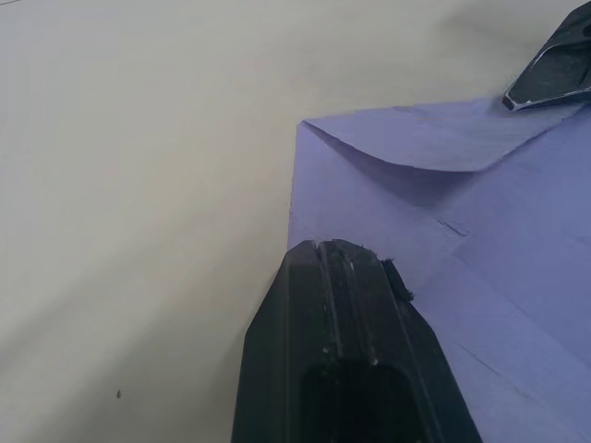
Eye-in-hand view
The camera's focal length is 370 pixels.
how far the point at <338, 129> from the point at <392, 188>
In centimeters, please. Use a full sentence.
A string stretched from the point at <338, 129> to the point at <392, 188> would measure 2.8 cm.

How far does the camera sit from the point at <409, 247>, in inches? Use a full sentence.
The point at <409, 247> sits 3.9 in from the camera.

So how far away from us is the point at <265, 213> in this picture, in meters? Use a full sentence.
The point at <265, 213> sits 0.107 m from the camera.

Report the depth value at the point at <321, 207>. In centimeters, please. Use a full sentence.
From the viewpoint of this photo, the point at <321, 207> is 10.5 cm away.

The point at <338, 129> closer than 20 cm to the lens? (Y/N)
Y

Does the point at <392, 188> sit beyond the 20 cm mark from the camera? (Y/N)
N

